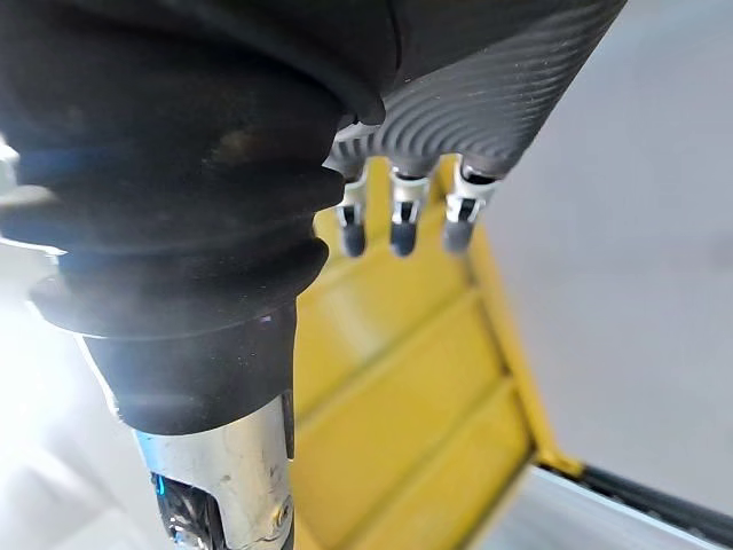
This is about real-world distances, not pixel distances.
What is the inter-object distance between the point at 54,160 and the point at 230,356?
0.131 ft

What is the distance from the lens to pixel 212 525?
7.0 cm

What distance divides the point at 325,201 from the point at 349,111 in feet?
0.05

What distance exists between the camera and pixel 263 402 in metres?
0.07

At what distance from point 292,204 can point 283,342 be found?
31mm

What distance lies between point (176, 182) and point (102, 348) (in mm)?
35

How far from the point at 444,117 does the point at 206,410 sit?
0.08m

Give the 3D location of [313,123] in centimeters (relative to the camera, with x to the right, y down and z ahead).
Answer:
(-0.8, -2.8, 5.9)

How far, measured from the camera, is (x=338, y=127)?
0.07m

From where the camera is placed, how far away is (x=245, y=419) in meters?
0.07

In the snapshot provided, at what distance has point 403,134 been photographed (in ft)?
0.29

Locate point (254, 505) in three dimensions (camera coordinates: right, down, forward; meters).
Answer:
(-0.022, 0.046, 0.074)

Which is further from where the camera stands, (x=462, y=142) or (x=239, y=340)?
(x=462, y=142)

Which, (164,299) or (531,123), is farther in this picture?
(531,123)

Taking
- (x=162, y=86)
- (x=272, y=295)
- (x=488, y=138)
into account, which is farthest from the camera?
(x=488, y=138)

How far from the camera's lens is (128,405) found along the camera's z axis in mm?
67

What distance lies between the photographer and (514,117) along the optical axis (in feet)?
0.26

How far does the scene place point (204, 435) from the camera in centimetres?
6.8

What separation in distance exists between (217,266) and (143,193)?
0.01 metres

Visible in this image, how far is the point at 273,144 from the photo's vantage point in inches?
2.20

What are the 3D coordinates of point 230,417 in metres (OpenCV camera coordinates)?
(-0.026, 0.026, 0.070)

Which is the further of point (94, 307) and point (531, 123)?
point (531, 123)

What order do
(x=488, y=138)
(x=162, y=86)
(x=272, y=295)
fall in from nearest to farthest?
(x=162, y=86), (x=272, y=295), (x=488, y=138)
